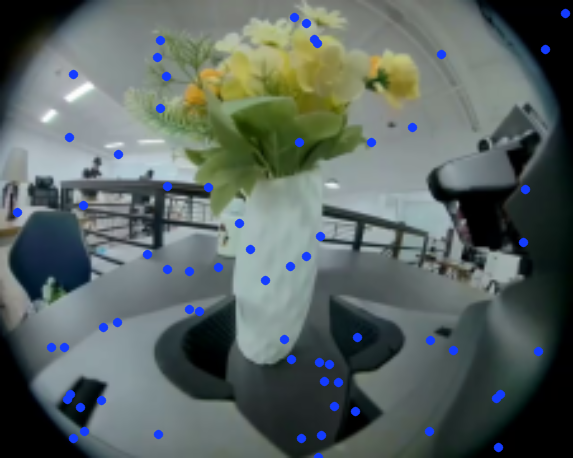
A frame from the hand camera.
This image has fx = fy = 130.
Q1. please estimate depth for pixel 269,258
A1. About 3.5 inches

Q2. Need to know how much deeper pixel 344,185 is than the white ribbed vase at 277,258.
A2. About 173.5 inches

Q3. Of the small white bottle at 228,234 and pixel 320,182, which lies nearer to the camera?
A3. Pixel 320,182

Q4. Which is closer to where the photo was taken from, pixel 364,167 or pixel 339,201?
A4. Pixel 364,167

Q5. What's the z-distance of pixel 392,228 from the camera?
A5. About 41.1 inches

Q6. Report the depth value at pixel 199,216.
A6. About 179.8 inches

